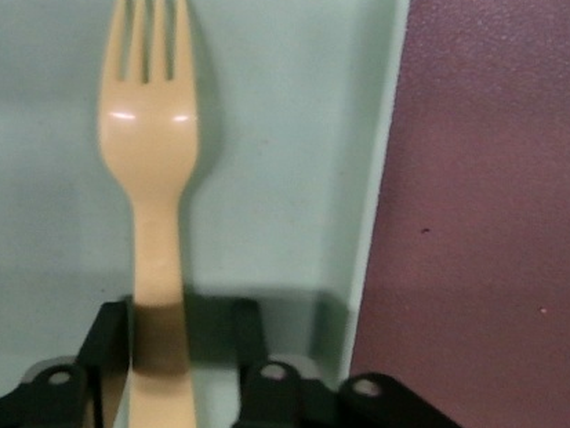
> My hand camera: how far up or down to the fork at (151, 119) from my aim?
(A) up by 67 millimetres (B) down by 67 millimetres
A
